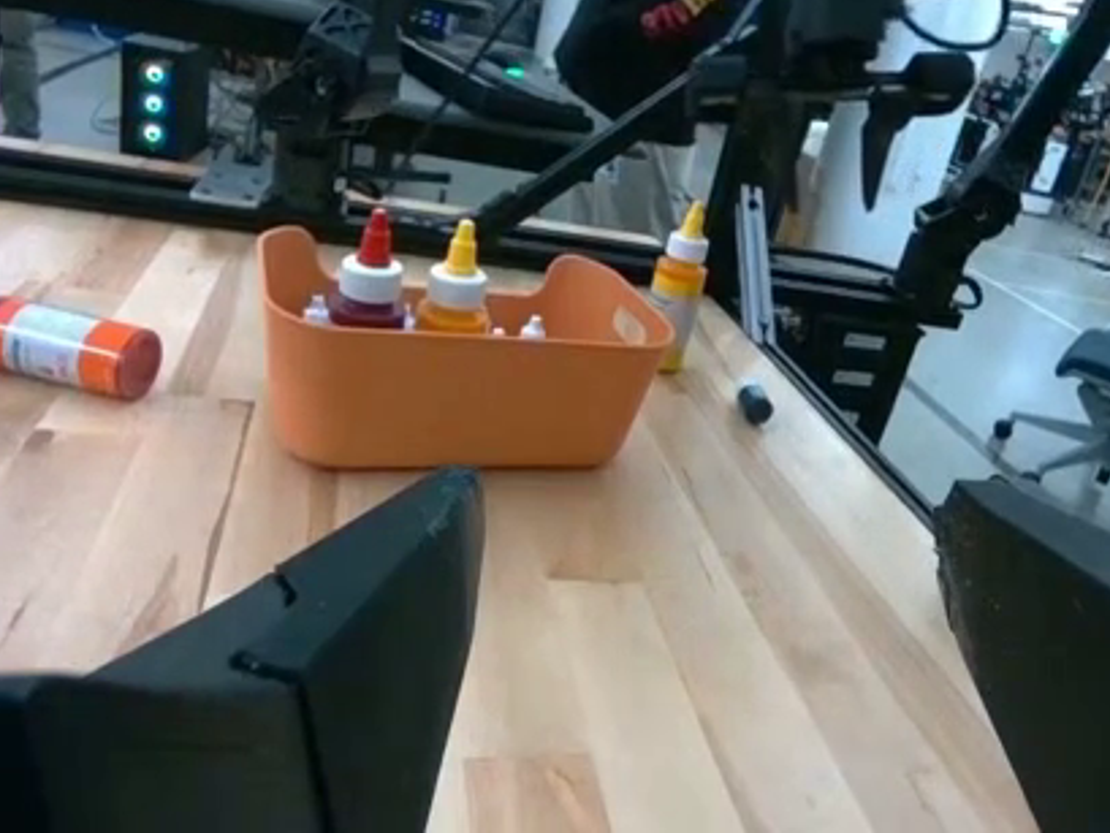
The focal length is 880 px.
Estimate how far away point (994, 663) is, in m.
0.091
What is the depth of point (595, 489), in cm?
47.0
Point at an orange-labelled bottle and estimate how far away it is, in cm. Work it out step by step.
Location: (44, 343)
Opposite edges: (21, 372), (38, 303)
Size in pixels = sqrt((38 - 21)^2 + (372 - 303)^2) = 71 px
Real size ≈ 3.5 cm
Distance = focal length * real size / size in pixels = 880 * 3.5 / 71 = 43.4 cm
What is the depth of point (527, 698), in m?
0.329
